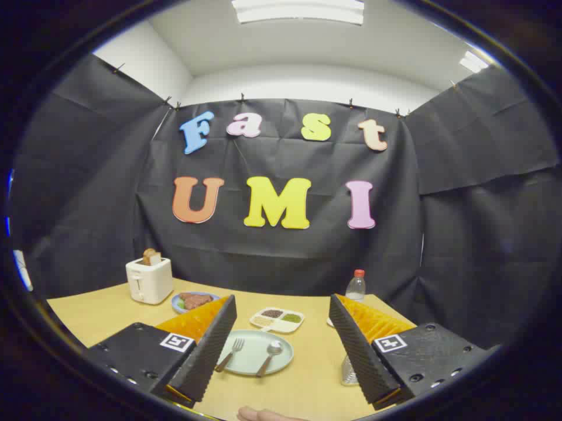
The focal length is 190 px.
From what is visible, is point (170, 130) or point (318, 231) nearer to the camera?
point (318, 231)

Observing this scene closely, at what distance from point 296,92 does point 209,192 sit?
1085mm

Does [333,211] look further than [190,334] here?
Yes

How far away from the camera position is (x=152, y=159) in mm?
1009

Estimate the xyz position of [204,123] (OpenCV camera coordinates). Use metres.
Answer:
(-0.548, -0.711, 1.121)

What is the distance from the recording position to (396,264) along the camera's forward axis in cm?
90.9

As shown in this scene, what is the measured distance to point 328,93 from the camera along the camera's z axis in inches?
46.44

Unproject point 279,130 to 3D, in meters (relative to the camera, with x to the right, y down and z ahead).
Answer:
(-0.015, -0.593, 1.111)

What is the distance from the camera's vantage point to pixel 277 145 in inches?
42.98

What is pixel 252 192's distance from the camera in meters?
1.04

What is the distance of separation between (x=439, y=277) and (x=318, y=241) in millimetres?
765

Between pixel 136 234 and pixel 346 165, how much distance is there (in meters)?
1.41

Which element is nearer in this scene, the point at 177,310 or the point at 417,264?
the point at 177,310

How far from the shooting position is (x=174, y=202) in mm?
1002

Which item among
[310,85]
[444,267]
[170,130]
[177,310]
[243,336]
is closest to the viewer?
[243,336]

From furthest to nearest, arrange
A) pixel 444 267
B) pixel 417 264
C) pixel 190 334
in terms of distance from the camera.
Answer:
pixel 417 264 > pixel 444 267 > pixel 190 334

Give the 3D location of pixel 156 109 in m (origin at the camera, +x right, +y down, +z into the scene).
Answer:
(-0.982, -0.901, 0.993)

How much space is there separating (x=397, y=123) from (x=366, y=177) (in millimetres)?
632

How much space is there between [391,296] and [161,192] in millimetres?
1571

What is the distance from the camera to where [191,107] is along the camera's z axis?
1160 millimetres

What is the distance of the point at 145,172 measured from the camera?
99.2 centimetres

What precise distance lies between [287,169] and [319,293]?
2.711 ft

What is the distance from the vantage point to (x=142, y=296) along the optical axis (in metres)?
0.44
